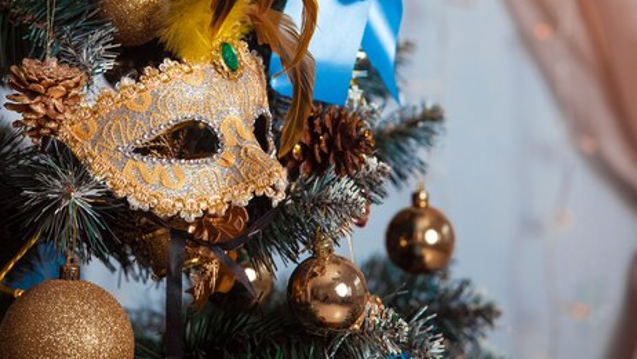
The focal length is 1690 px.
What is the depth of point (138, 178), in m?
1.219
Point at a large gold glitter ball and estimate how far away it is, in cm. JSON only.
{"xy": [133, 0], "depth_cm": 127.9}
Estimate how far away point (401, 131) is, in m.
1.559
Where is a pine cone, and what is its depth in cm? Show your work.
Position in the image: (331, 144)
Endpoints: (284, 165), (368, 126)
Size in the image = sqrt((368 - 284)^2 + (165 - 126)^2) = 93 px
Actual size: about 7.2 cm
Depth = focal length * actual size / size in the image = 1690 * 7.2 / 93 = 130.8 cm
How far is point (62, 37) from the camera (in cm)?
125.5
